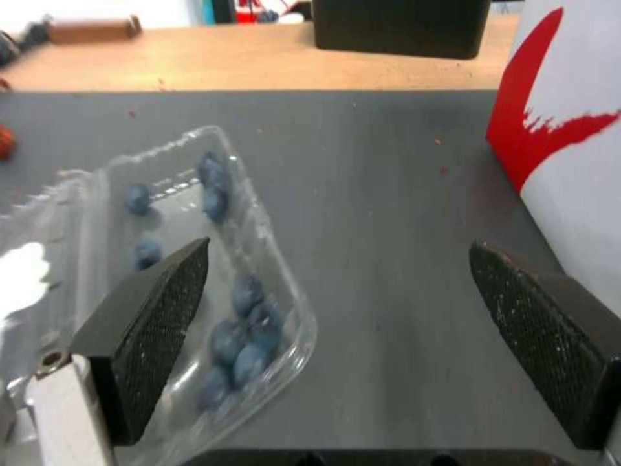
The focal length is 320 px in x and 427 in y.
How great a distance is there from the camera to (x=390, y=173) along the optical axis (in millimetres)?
270

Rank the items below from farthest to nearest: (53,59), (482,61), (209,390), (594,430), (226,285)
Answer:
(53,59)
(482,61)
(226,285)
(209,390)
(594,430)

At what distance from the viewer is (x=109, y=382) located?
66 millimetres

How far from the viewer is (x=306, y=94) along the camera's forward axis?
0.369m

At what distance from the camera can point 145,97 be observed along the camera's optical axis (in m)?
0.395

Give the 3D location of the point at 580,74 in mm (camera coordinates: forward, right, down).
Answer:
(166, 147, -66)

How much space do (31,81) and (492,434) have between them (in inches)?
25.23

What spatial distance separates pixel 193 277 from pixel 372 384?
105 millimetres

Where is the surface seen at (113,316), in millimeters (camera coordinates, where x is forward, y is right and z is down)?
(76, -49, 15)

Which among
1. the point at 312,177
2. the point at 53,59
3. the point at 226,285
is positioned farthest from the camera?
the point at 53,59

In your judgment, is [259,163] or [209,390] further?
[259,163]

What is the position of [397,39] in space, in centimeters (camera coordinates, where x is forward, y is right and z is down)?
(41.6, 11.8, -19.9)

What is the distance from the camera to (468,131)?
30.1cm

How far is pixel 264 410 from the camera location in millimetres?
161

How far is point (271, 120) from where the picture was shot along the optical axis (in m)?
0.339

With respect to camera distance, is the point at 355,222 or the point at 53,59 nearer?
the point at 355,222

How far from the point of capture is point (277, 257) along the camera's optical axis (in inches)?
8.73

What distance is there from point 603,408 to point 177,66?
51.6 cm

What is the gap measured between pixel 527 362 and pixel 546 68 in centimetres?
17.5

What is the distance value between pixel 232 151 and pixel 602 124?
27.2 cm

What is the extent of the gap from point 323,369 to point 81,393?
12.6 centimetres

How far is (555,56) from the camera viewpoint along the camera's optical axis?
0.613ft

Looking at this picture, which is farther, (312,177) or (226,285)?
(312,177)
